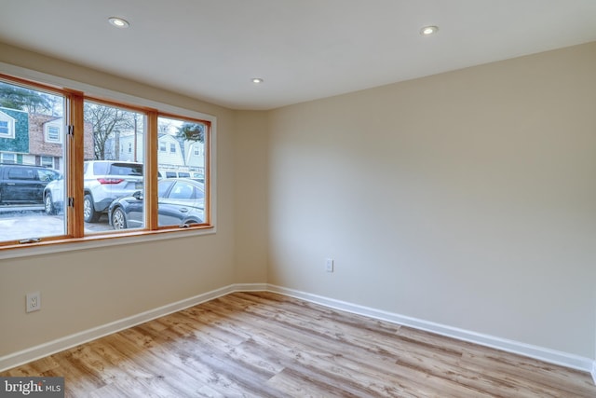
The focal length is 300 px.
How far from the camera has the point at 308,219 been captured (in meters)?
3.52

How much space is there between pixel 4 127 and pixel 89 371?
188 cm

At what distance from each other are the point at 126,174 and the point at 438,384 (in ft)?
10.4

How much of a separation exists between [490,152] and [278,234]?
2.42 m

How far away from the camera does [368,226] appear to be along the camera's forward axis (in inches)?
121

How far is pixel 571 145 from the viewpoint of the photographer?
2176 mm

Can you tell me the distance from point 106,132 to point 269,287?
2.52 m

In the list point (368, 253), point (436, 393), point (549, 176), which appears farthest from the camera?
point (368, 253)

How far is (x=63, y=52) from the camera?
225 cm

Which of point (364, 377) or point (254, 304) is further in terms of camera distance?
point (254, 304)

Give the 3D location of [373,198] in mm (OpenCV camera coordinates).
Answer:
(782, -10, 3039)

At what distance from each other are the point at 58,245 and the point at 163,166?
1200 millimetres

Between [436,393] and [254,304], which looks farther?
[254,304]

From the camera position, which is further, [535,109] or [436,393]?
[535,109]

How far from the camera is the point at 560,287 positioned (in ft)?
7.30

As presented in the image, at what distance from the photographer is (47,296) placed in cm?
231

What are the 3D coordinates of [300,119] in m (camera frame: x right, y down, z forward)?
(0.03, -0.95, 3.55)

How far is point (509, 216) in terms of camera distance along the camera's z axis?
2.39 metres

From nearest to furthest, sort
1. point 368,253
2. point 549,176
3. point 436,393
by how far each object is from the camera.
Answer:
point 436,393, point 549,176, point 368,253

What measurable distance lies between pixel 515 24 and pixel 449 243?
5.55 feet

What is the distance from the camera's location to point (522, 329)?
2.35 m

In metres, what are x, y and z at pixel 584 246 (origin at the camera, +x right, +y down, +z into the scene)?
(2.08, 0.35, 2.15)

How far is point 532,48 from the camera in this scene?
2191 mm
